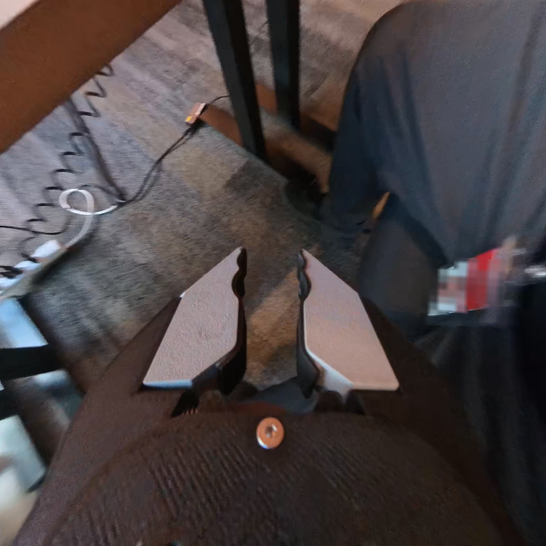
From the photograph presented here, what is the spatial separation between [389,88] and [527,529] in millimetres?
417

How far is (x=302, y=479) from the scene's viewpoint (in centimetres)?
4.3

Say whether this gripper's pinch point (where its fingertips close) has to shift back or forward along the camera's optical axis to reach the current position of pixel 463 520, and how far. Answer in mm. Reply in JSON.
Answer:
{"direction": "back", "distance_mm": 113}

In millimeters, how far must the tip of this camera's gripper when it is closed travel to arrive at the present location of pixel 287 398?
238

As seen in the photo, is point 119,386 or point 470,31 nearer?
point 119,386

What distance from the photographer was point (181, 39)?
3.517 ft

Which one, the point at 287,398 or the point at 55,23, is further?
the point at 287,398

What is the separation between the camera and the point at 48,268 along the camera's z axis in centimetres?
86.3

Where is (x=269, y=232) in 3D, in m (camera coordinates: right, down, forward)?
(-0.014, -0.144, 0.813)

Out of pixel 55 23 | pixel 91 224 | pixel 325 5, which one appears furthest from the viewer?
pixel 325 5

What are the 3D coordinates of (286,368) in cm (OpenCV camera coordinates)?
(4.2, 29.4, 70.6)

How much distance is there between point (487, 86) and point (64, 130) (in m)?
1.458

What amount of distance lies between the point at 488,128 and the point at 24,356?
1136mm

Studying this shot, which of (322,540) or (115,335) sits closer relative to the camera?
(322,540)

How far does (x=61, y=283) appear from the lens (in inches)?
33.13

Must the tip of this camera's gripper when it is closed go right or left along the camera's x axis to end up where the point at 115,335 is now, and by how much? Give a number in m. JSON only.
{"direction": "left", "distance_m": 0.534}

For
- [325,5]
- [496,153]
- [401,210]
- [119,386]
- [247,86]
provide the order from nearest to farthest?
1. [119,386]
2. [496,153]
3. [401,210]
4. [247,86]
5. [325,5]

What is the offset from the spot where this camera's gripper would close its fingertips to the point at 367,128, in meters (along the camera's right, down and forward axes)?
(0.130, -0.183, 0.162)

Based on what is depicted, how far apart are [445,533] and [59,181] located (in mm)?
1364

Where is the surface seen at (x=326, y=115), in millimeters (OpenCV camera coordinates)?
(210, -614, 892)

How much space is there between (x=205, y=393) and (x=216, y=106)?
1180 mm

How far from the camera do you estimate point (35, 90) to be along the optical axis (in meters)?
0.120

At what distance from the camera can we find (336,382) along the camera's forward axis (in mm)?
65

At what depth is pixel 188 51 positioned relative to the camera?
1050 millimetres

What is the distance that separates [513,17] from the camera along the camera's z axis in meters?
0.213

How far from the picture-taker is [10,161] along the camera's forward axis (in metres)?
1.008

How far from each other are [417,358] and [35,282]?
1.215m
